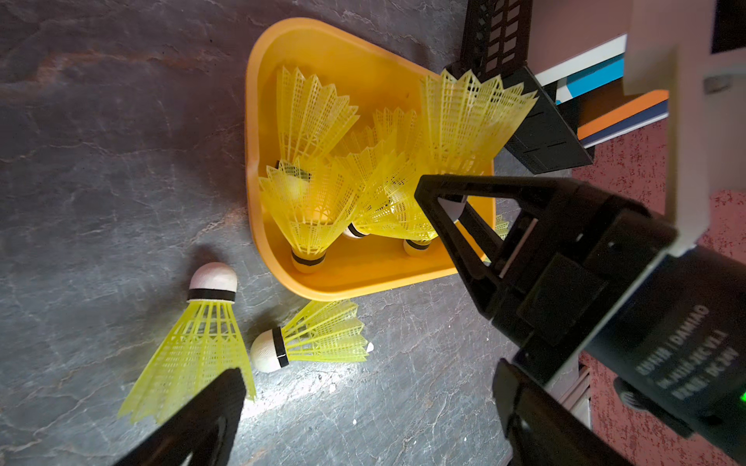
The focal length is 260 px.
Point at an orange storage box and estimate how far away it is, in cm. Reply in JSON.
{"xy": [389, 76], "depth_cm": 21.3}
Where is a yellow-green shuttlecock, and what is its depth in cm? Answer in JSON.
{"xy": [317, 117], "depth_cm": 17.6}
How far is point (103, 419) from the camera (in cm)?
14.9
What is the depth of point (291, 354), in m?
0.189
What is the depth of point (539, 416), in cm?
7.1
